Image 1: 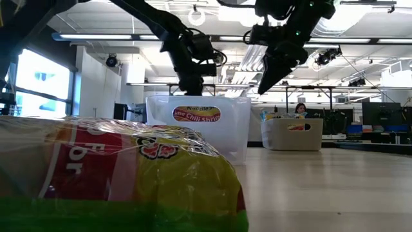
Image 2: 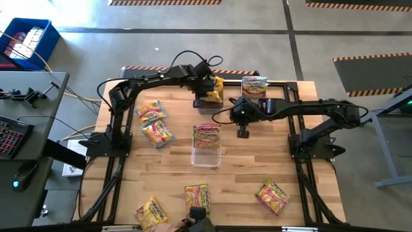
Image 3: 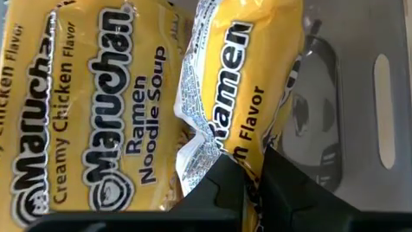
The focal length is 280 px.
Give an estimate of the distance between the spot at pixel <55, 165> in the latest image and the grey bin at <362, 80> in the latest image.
7.5 in
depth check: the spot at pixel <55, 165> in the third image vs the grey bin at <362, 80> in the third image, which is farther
The grey bin at <362, 80> in the third image
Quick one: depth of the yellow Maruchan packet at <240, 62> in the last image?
3.3 in
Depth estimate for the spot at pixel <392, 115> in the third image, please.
7.3 in
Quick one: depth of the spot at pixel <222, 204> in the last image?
2.4 in
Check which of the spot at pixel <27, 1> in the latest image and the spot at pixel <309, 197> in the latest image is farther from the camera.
The spot at pixel <27, 1> in the latest image
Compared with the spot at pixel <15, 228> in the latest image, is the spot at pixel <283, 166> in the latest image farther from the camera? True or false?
False
